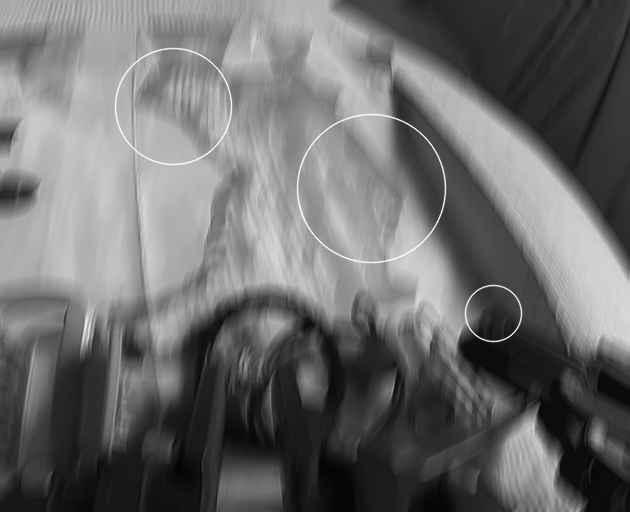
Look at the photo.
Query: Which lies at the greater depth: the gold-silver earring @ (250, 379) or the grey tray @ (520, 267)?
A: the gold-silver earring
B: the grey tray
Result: B
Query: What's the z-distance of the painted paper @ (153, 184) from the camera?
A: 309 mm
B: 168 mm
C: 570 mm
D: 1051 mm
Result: B
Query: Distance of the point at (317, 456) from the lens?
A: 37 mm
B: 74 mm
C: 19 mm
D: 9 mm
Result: B
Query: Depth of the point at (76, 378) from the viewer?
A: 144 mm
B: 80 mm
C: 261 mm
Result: B
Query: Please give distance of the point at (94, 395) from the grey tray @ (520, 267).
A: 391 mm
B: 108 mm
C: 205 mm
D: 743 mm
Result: C
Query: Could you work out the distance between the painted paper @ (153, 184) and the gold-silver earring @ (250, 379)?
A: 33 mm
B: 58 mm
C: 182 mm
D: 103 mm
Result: D
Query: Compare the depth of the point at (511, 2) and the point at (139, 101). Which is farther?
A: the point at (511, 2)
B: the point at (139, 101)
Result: A
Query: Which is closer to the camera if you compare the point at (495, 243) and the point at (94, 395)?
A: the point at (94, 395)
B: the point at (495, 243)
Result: A
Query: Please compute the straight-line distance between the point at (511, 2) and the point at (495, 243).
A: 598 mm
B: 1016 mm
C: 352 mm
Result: B
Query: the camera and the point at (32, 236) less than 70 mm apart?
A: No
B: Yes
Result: A
